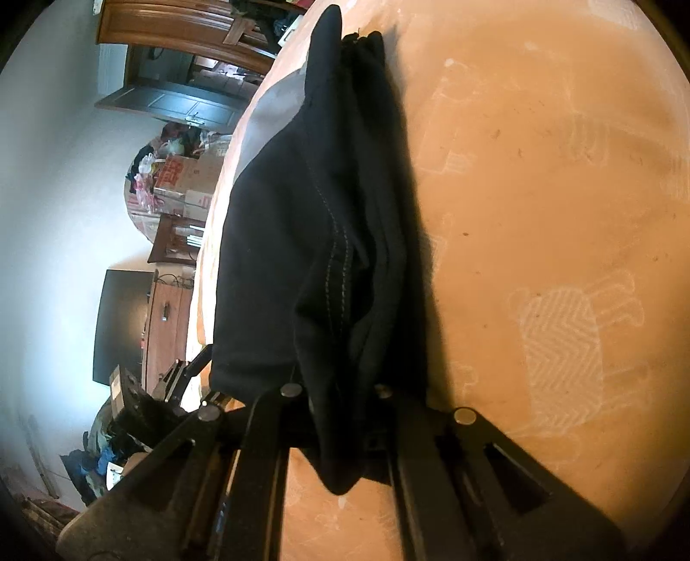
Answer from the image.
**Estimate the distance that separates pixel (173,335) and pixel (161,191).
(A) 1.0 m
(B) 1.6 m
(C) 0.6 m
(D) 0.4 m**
(A) 1.0 m

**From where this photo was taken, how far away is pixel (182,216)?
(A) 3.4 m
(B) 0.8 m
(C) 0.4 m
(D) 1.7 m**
(D) 1.7 m

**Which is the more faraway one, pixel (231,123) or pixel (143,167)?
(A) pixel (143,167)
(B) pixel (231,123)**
(B) pixel (231,123)

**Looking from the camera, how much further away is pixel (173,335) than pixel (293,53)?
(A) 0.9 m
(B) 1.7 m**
(A) 0.9 m

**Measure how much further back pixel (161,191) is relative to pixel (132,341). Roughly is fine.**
0.2 m

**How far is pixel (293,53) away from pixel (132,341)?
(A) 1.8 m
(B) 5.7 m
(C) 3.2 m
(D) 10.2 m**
(A) 1.8 m

